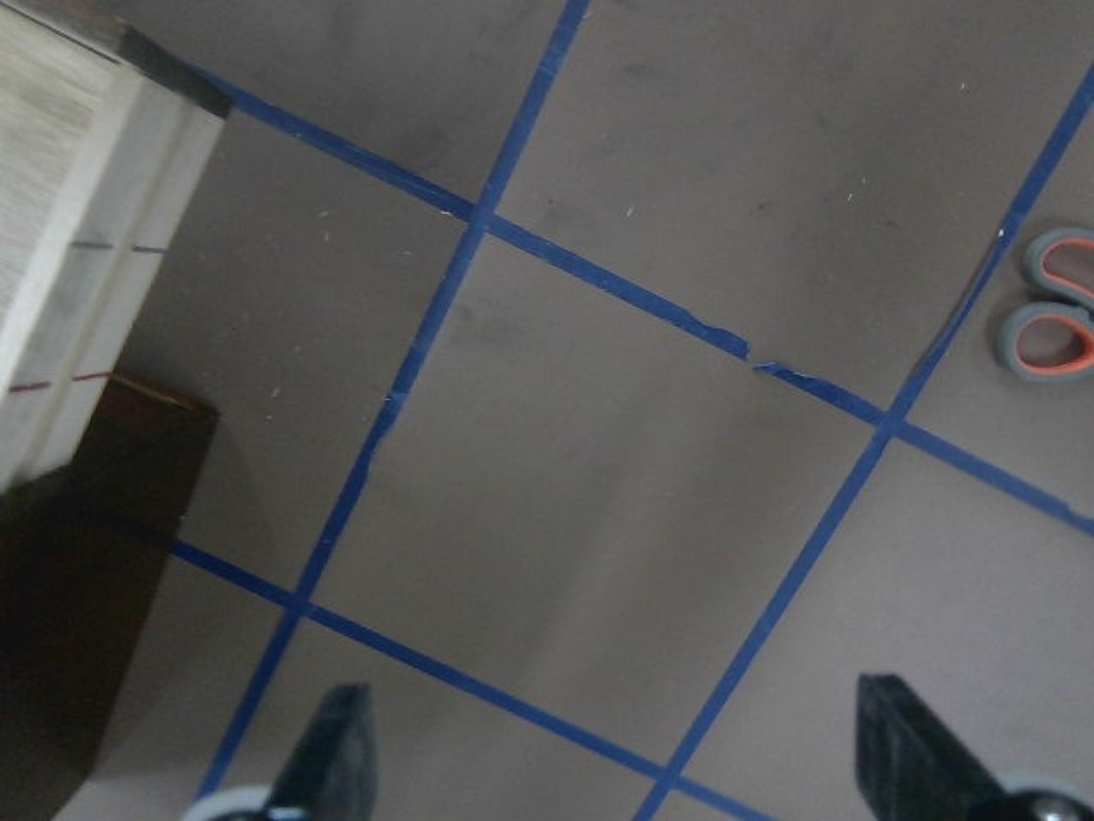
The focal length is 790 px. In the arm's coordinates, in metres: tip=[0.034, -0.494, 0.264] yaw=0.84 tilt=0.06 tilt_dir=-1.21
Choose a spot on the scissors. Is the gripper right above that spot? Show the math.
Scissors: at (1043, 255)
Where the gripper would land: (589, 445)
Offset right in the picture: about 0.224 m
Offset up in the picture: about 0.092 m
Picture right, in the arm's axes = (cos(yaw), sin(yaw)) = (cos(0.84), sin(0.84)) = (0.667, 0.745)
Picture up, in the arm's axes = (-sin(yaw), cos(yaw)) = (-0.745, 0.667)
Move = offset right * picture right + offset up * picture up = 0.224 * (0.667, 0.745) + 0.092 * (-0.745, 0.667) = (0.081, 0.228) m
New position = tip + move = (0.034, -0.494) + (0.081, 0.228) = (0.115, -0.266) m
Distance to move = sqrt(0.081^2 + 0.228^2) = 0.242 m
Lined up (within 0.02 m)? 0.242 >= 0.02, so no
